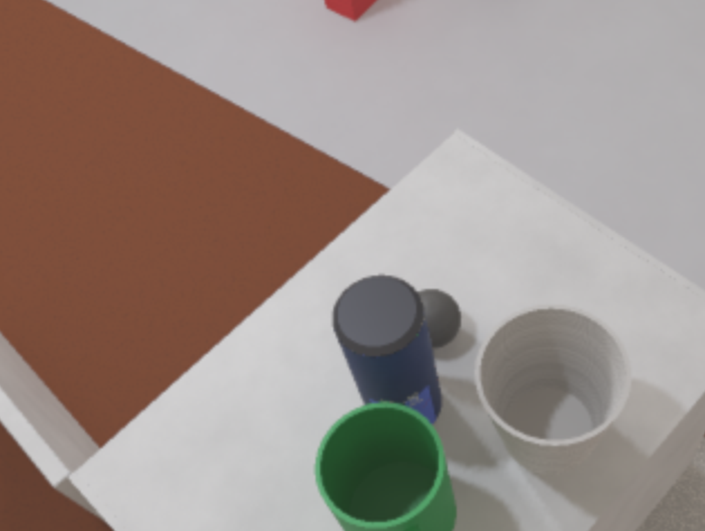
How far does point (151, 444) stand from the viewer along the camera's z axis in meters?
0.62

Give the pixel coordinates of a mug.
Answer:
(386, 485)

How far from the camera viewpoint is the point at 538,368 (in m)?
0.57

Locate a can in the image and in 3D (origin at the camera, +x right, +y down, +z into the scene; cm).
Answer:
(388, 343), at (2.0, 4.4, 47.8)

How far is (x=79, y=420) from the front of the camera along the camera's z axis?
968 millimetres

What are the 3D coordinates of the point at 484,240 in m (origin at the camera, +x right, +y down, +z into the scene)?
(0.102, -0.018, 0.663)

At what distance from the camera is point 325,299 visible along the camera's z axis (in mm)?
659

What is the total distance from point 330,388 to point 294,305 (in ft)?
0.25

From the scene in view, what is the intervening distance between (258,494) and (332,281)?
6.71 inches

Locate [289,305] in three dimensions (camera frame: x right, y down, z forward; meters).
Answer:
(-0.046, 0.031, 0.661)

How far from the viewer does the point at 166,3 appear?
91.61 inches

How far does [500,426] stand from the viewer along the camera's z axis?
489mm

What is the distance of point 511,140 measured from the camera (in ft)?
6.24

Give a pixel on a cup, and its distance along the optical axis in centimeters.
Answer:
[551, 384], 58.0 centimeters

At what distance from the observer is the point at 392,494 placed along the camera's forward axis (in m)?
0.56
